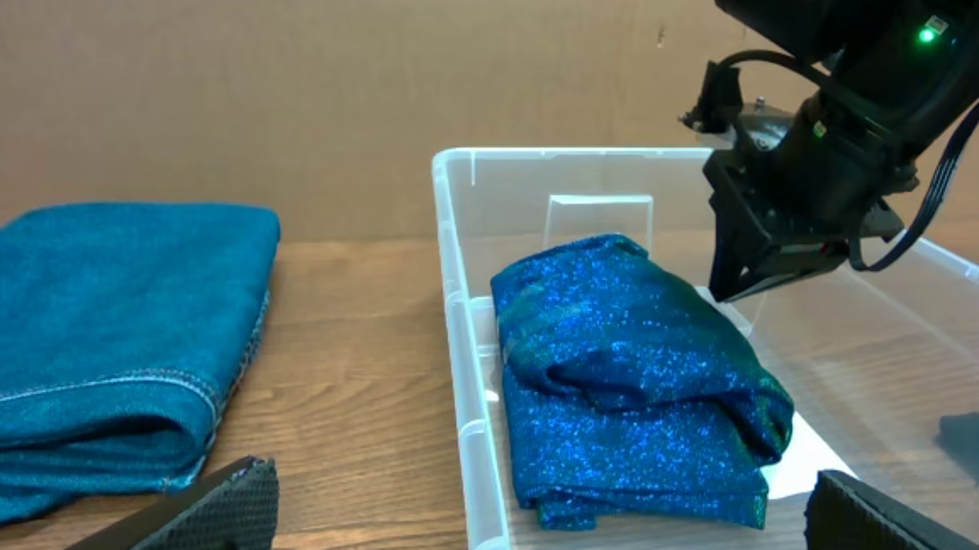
Operator: what side of the gripper is the towel at (648, 411) on, horizontally speaking, in this image?
Robot: right
Operator: Judging by the image, which way, down or up, should the denim at (133, 282) go to reach the towel at (648, 411)?
Robot: down
Operator: Horizontal direction for moving the container at (920, 343) to the denim at (133, 282)? (left/right)
Robot: left
